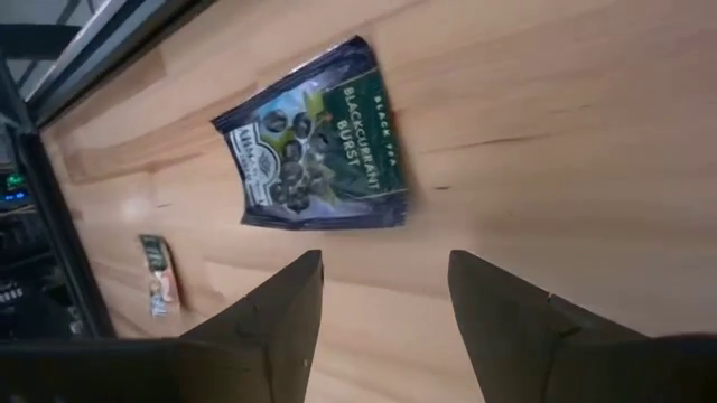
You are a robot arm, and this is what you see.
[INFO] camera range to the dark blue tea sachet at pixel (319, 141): 135 mm.
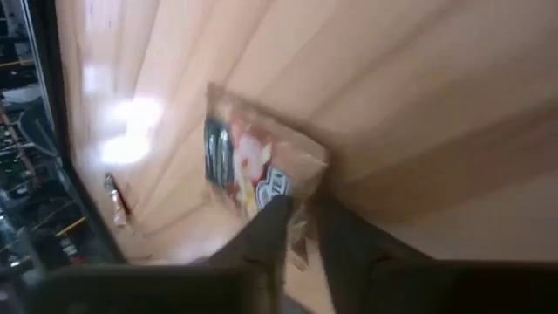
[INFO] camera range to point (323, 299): 113 mm.
